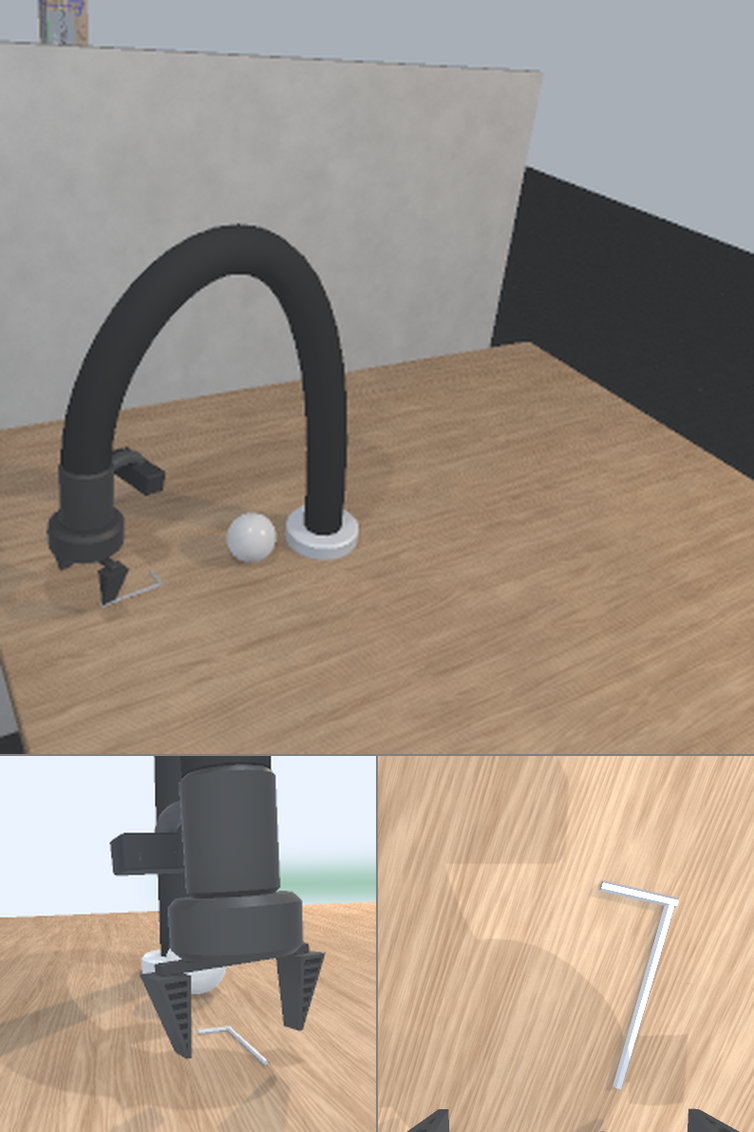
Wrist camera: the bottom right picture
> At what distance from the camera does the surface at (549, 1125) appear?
Depth: 12.4 cm.
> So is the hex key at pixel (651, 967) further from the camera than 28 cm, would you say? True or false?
false
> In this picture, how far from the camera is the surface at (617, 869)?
The surface at (617, 869) sits about 11.4 cm away.
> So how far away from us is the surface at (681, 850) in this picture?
Close to 11.6 cm.
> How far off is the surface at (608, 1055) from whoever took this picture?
Somewhere near 12.2 cm.
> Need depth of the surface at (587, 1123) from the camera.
Roughly 12.5 cm.
